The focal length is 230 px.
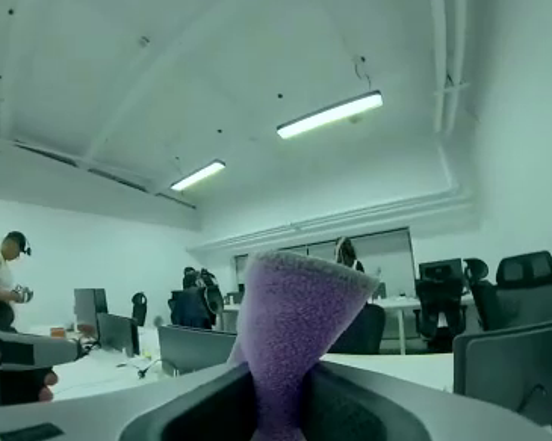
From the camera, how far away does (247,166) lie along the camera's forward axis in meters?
4.272

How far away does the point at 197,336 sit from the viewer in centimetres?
80.3

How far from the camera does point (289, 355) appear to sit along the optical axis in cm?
8.2

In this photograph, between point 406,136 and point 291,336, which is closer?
point 291,336

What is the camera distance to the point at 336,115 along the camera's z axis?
2328 mm

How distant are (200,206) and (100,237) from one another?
248.0 cm

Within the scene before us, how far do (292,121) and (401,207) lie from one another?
1.796 meters

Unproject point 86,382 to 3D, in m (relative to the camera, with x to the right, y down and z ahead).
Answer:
(-0.890, 0.720, 0.721)

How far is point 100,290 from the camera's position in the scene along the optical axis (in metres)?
1.984

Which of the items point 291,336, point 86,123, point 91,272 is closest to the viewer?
point 291,336

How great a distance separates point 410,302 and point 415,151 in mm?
2168

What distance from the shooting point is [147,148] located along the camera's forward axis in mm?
3543

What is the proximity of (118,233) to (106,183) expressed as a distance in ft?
3.295

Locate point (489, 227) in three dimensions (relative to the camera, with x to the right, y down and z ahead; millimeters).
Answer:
(2684, 10, 2258)

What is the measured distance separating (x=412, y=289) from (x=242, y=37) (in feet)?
12.643

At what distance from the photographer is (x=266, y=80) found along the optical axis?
8.411ft

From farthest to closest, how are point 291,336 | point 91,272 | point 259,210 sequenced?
point 259,210 > point 91,272 > point 291,336

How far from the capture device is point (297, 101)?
9.448 ft

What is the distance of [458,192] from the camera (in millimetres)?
2576

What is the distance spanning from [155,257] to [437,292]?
15.359 ft

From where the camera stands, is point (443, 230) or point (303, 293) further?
point (443, 230)

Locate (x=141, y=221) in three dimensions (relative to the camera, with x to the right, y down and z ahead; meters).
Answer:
(-2.695, -0.032, 4.244)

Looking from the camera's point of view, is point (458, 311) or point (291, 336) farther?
point (458, 311)
